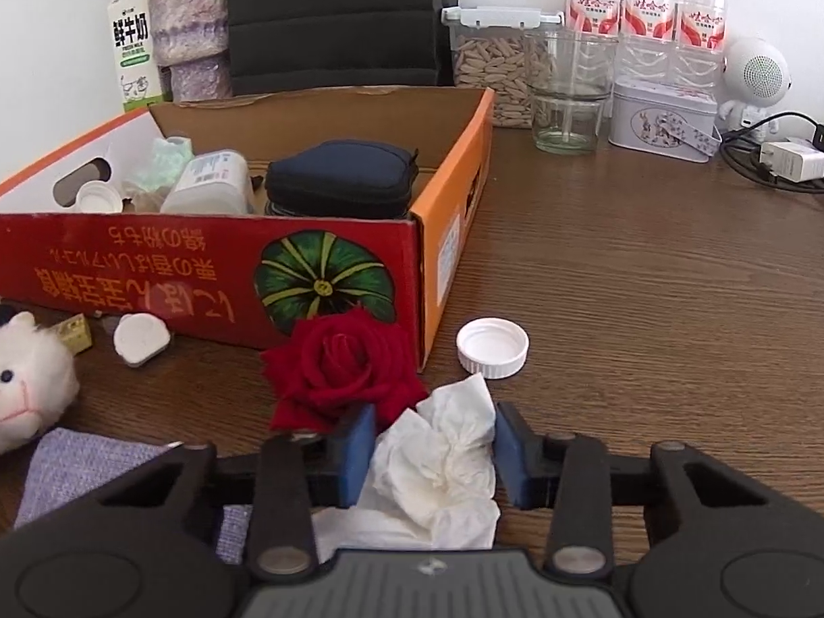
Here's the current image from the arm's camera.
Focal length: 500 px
Prompt: What does the ribbed white cap at pixel (494, 347) measure across?
Response: 0.030 metres

Prompt: Measure the straight-line distance from the box at pixel (486, 36) to the red rose at pixel (337, 362).
Response: 0.420 metres

Prompt: Work out which of the purple cloth and the ribbed white cap at pixel (494, 347) is closer to the camera.
Response: the purple cloth

